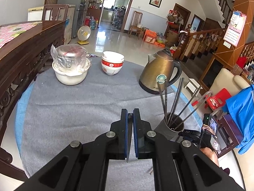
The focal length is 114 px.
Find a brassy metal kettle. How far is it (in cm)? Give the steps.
Position in the image: (158, 70)
Edge pixels: (139, 85), (174, 59)
Size in the image = √((174 - 139)² + (85 - 59)²) = 44 px
True size ≈ 22.5 cm
Depth = focal length · true size / size in the image = 114 · 22.5 / 44 = 58.3 cm
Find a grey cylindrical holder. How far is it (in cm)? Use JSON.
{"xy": [173, 126], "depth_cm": 36.0}
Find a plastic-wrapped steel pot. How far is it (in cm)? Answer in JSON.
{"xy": [72, 56], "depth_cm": 39.7}
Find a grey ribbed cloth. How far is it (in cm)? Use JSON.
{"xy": [84, 103], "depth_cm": 41.4}
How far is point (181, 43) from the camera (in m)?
2.906
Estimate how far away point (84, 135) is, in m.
0.313
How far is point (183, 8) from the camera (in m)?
3.845
